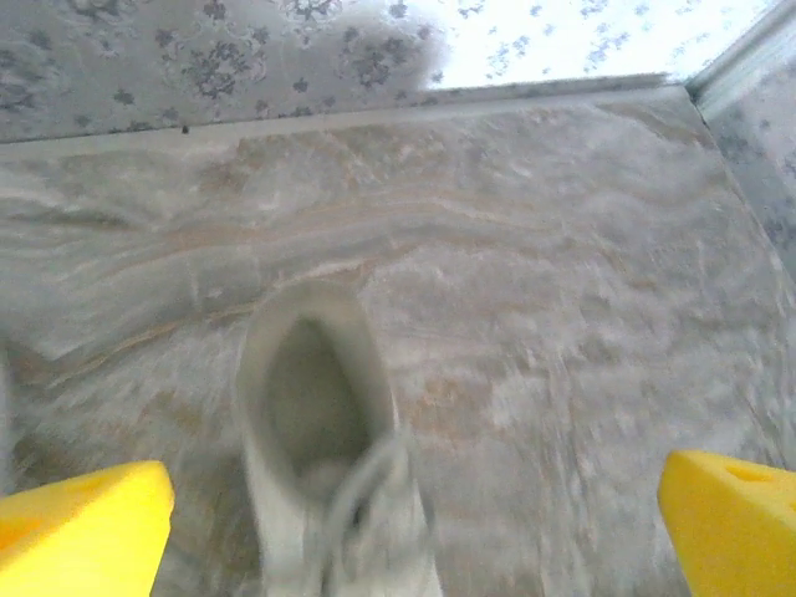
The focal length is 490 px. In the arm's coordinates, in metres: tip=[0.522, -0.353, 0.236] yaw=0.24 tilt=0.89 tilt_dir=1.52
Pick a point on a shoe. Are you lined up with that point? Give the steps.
Shoe: at (341, 513)
Going straight down, the gripper lands at: (289, 494)
Error right in the image ≈ 0.010 m
Error up in the image ≈ -0.008 m
Image right, in the arm's axes = (cos(yaw), sin(yaw)) = (cos(0.24), sin(0.24)) = (0.971, 0.238)
Image up, in the arm's axes = (-sin(yaw), cos(yaw)) = (-0.238, 0.971)
Move = error right * image right + error up * image up = 0.010 * (0.971, 0.238) + (-0.008) * (-0.238, 0.971) = (0.012, -0.005) m
Goal = tip + move = (0.522, -0.353) + (0.012, -0.005) = (0.534, -0.358) m
Distance to move = sqrt(0.012^2 + (-0.005)^2) = 0.013 m
Lined up (within 0.02 m)? 0.013 < 0.02, so yes
